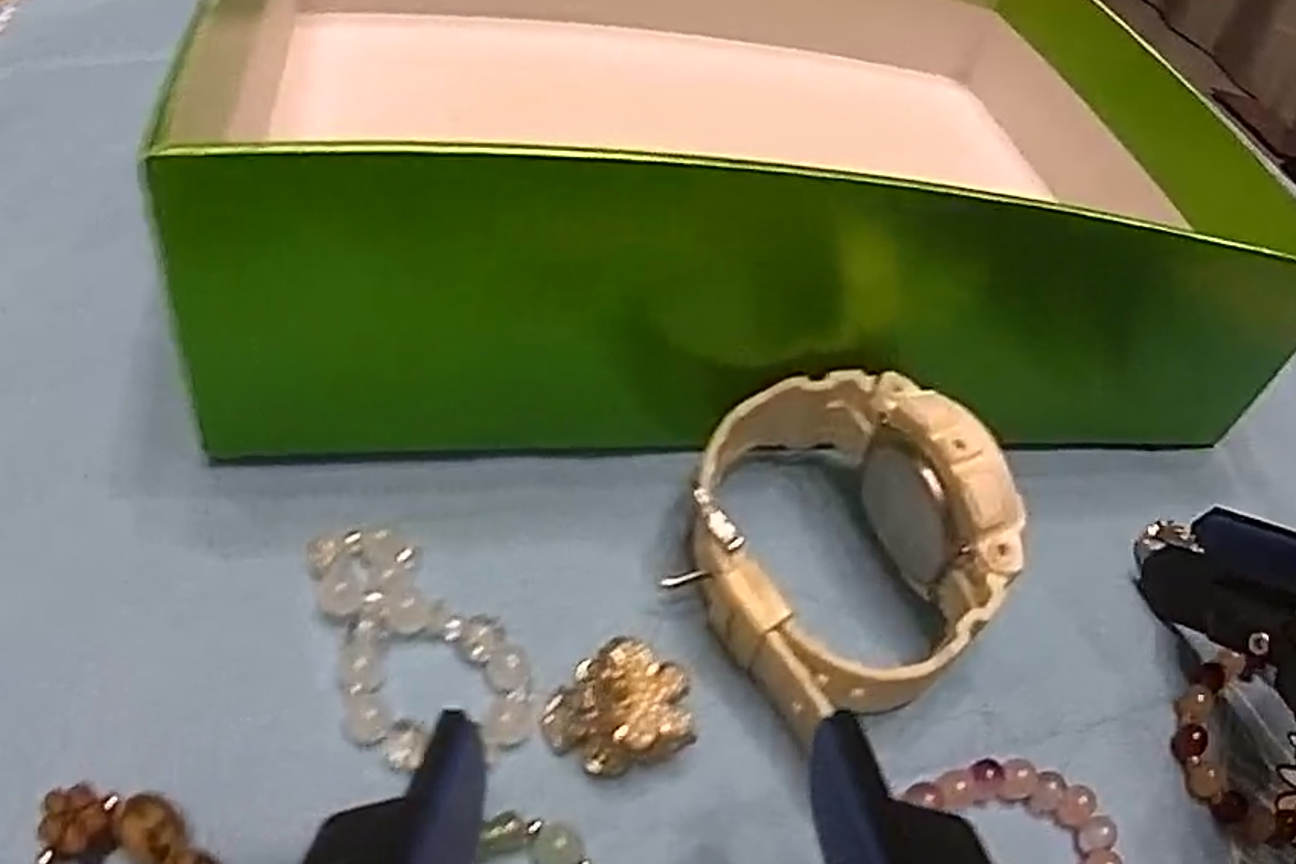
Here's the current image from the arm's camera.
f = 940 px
After mirroring the image top-to-bottom, is the white watch @ (874,534) on the right or left side?
(1) left (2) right
-> (2) right
Interpolating halfway from the gold brooch @ (622,709) toward the white watch @ (874,534), is the new point to the left or right of where you started?
(1) right (2) left
-> (1) right
